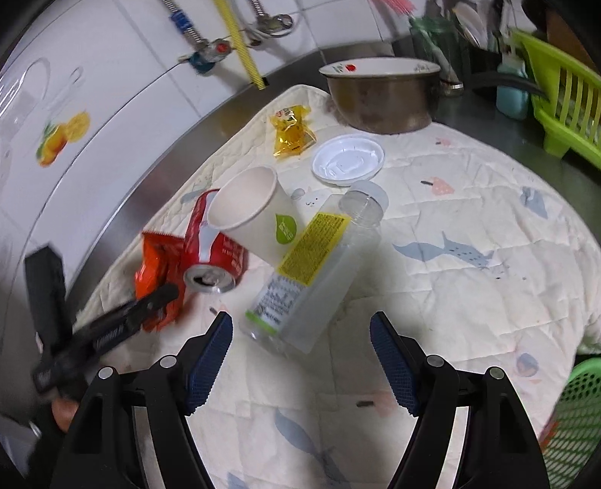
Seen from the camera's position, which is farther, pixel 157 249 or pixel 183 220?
pixel 183 220

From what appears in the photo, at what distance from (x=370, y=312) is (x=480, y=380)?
0.120 meters

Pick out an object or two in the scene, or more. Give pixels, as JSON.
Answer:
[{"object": "clear bottle", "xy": [312, 281]}, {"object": "green basket", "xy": [578, 415]}]

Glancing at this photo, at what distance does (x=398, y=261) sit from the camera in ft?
0.630

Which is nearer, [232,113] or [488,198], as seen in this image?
[488,198]

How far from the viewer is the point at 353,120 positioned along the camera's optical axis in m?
0.316

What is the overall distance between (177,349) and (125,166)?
26.9 cm

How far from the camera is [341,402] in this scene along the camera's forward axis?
5.72 inches

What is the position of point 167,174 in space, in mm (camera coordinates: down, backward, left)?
(-106, -300, 198)

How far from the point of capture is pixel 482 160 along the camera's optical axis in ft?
0.693

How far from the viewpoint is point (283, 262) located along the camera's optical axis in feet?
0.565

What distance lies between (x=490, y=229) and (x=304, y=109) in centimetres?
31.1

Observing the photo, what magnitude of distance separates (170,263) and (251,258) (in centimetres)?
9.1

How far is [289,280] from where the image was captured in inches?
6.22

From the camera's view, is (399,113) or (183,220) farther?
(183,220)

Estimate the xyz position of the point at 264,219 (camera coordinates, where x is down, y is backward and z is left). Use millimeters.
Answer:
(-19, -172, 27)

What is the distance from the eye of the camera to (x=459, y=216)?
0.617 ft

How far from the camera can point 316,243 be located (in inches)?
6.60
